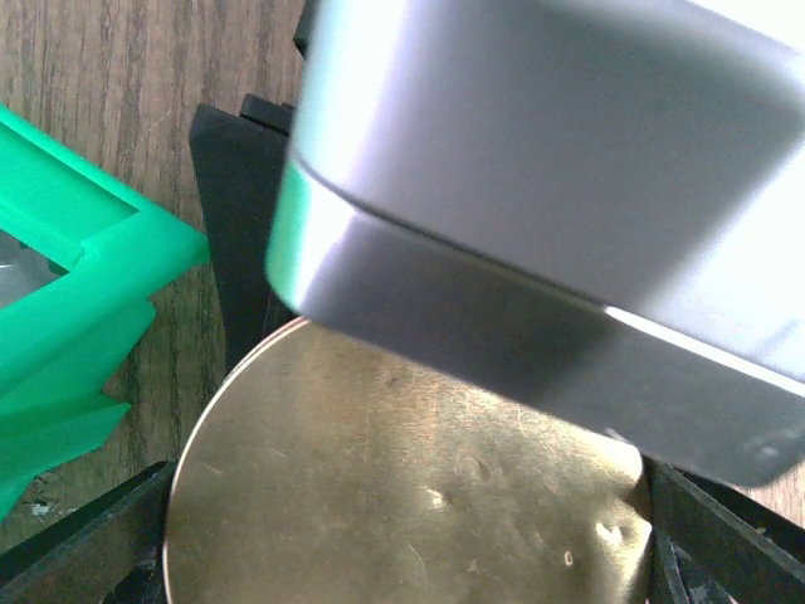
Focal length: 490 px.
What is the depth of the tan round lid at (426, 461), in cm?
8.2
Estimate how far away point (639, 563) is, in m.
0.084
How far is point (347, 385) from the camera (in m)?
0.081
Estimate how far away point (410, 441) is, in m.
0.081
